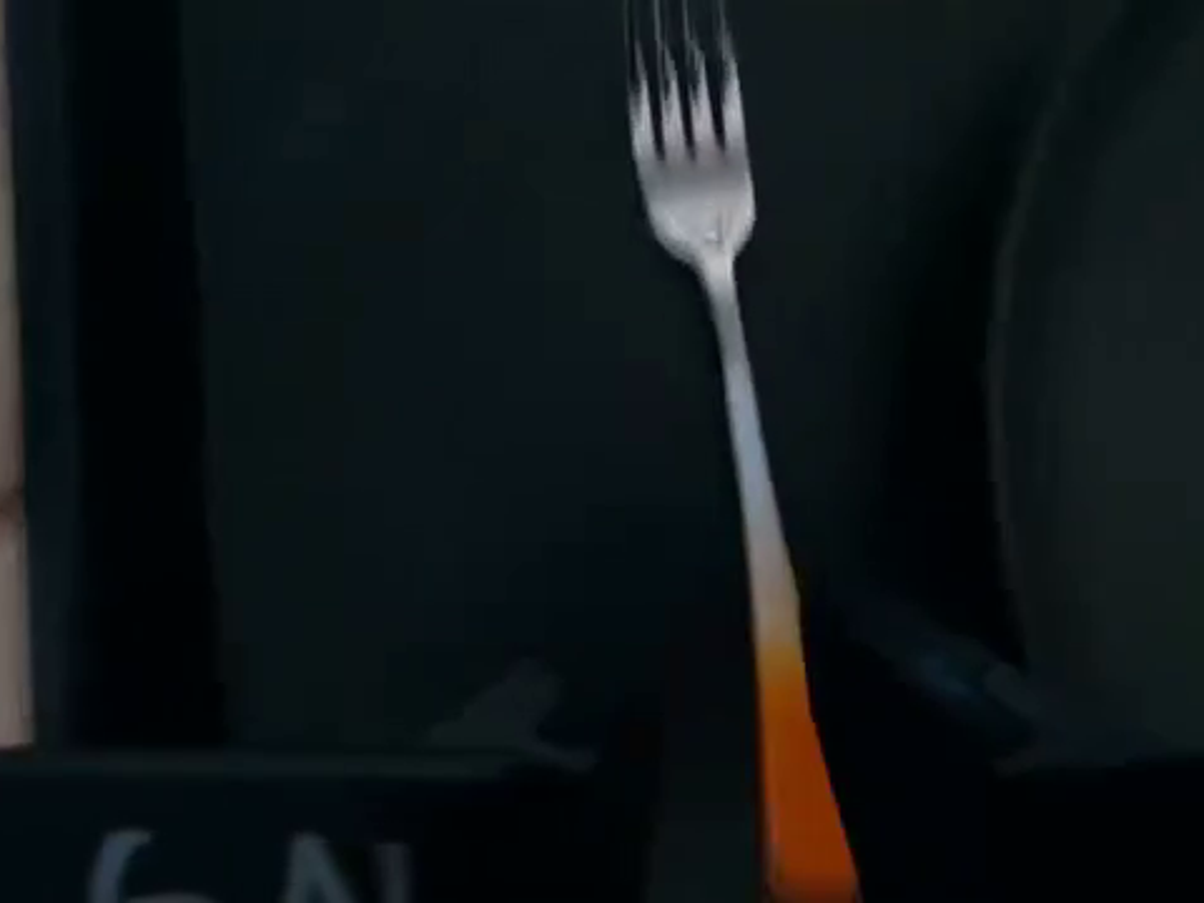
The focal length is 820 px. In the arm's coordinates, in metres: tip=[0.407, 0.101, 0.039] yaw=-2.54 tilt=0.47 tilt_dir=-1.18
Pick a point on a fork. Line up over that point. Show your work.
Fork: at (746, 457)
Spot straight below the gripper: (702, 585)
Gap right in the image ≈ 0.008 m
Gap up in the image ≈ 0.024 m
Image right, in the arm's axes = (cos(yaw), sin(yaw)) = (cos(-2.54), sin(-2.54)) = (-0.824, -0.566)
Image up, in the arm's axes = (-sin(yaw), cos(yaw)) = (0.566, -0.824)
Move = gap right · image right + gap up · image up = 0.008 · (-0.824, -0.566) + 0.024 · (0.566, -0.824) = (0.007, -0.024) m
Goal = tip + move = (0.407, 0.101) + (0.007, -0.024) = (0.414, 0.077) m
Length of the move = √(0.007² + (-0.024)²) = 0.025 m
Lined up to begin with (within 0.02 m)? 0.025 ≥ 0.02, so no
